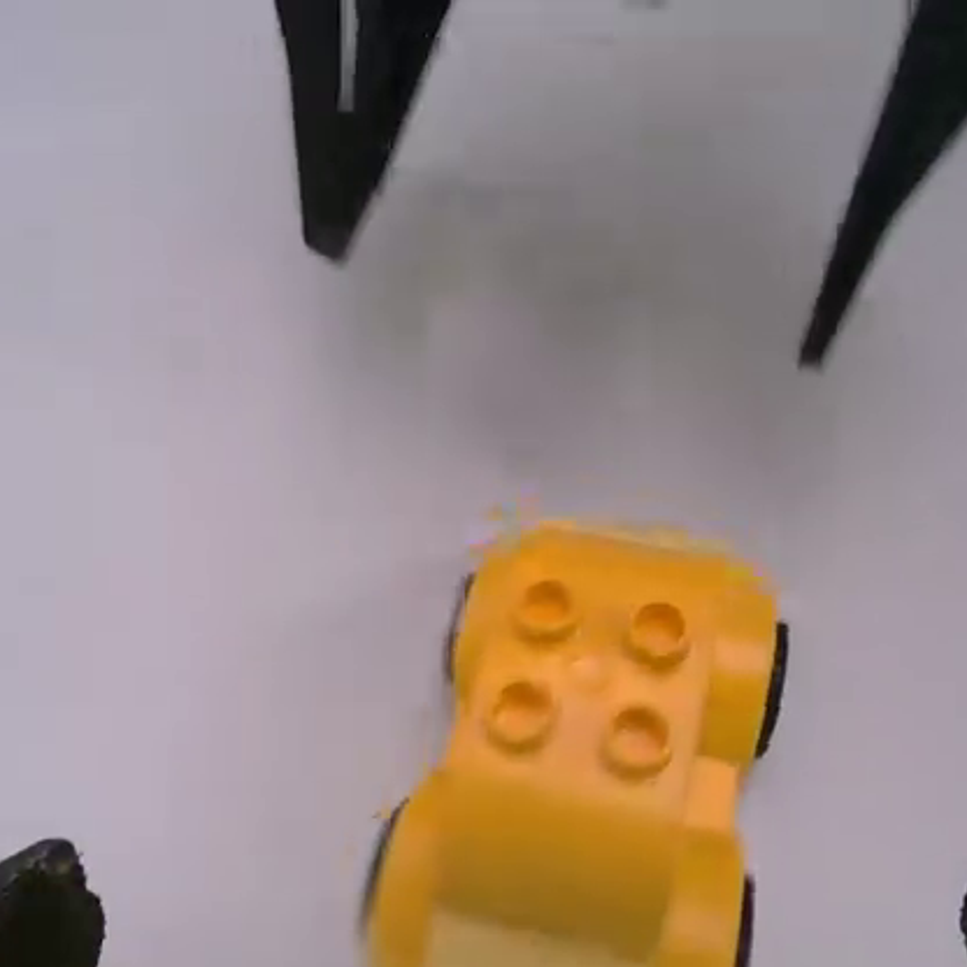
Operator: please estimate depth for the taxi near <577, 803>
Roughly is fine.
Robot: 0.13 m
